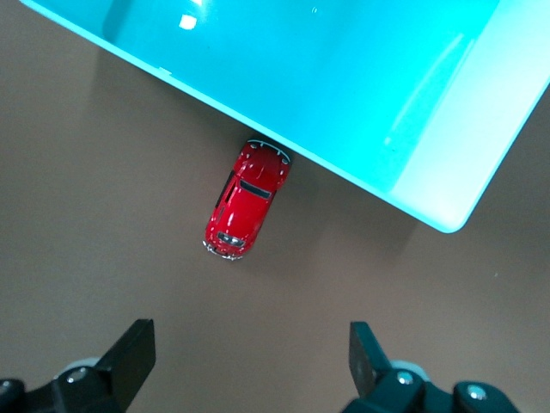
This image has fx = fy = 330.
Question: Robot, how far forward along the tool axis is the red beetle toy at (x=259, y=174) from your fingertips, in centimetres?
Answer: About 14.3 centimetres

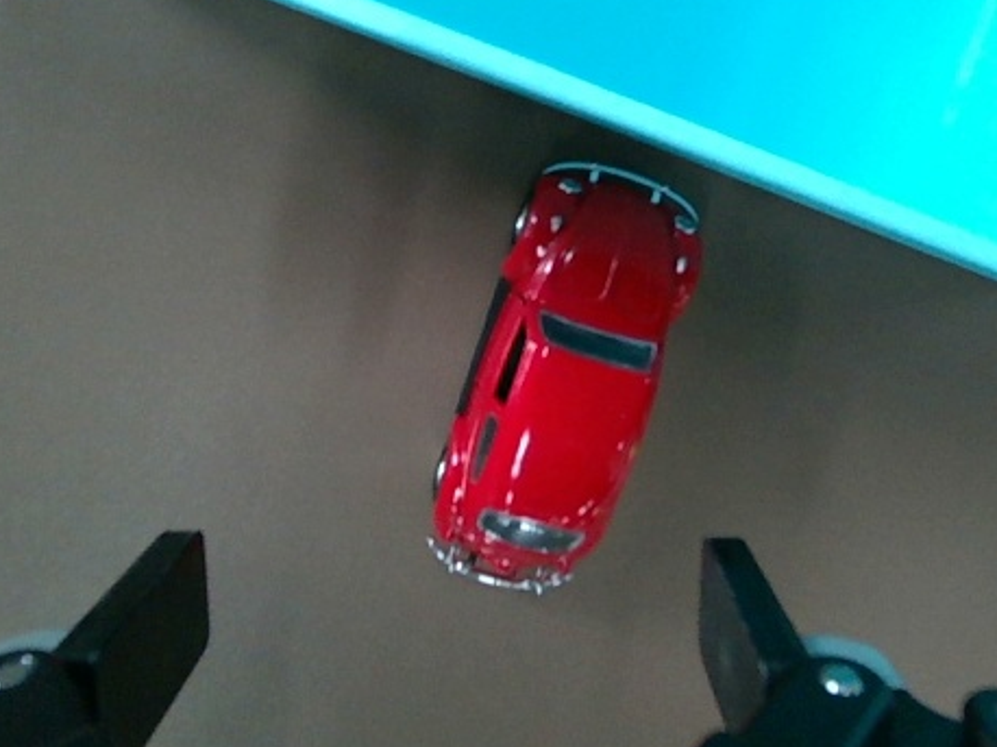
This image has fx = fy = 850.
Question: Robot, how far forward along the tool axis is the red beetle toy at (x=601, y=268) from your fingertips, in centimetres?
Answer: About 5.3 centimetres

